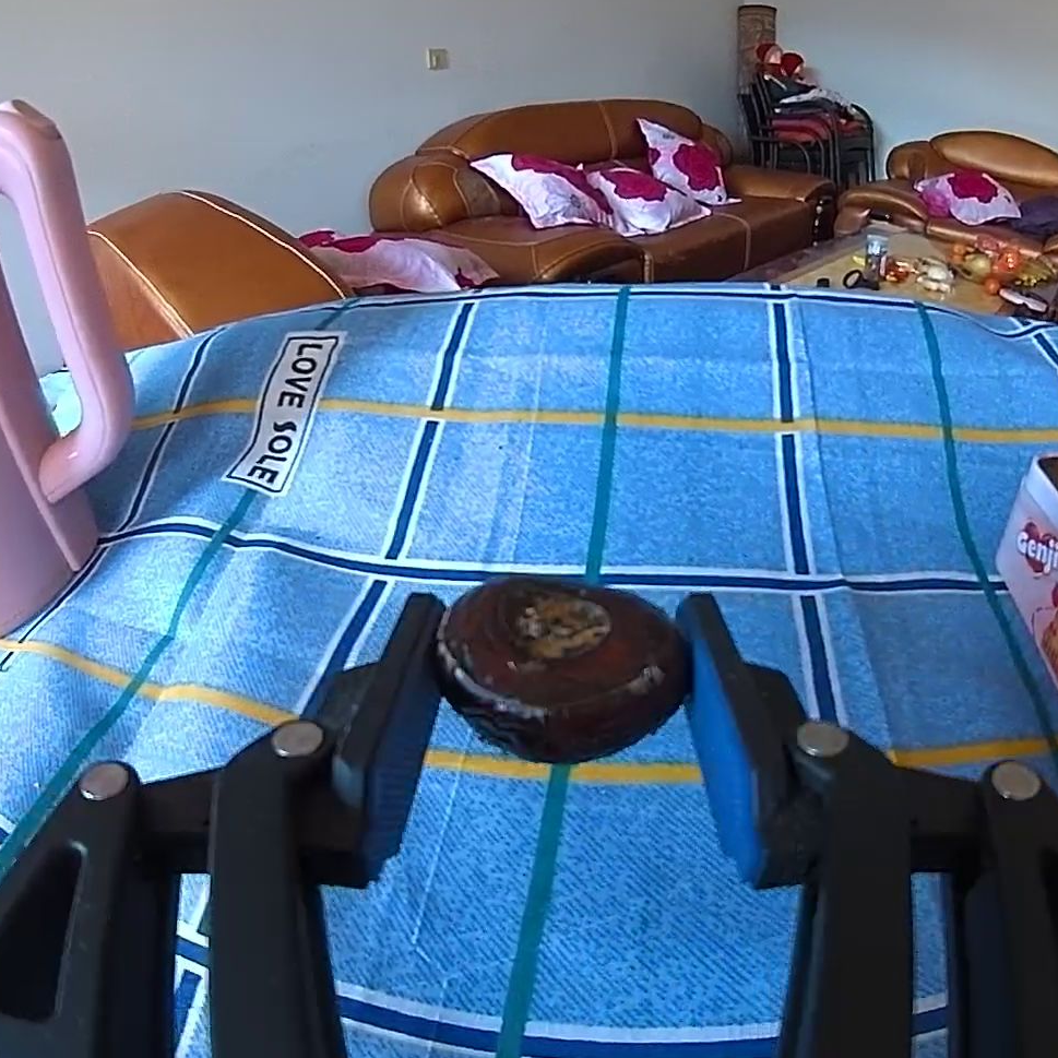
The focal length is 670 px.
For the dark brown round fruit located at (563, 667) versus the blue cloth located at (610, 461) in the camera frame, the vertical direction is down.
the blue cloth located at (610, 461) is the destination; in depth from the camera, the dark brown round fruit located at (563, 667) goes farther
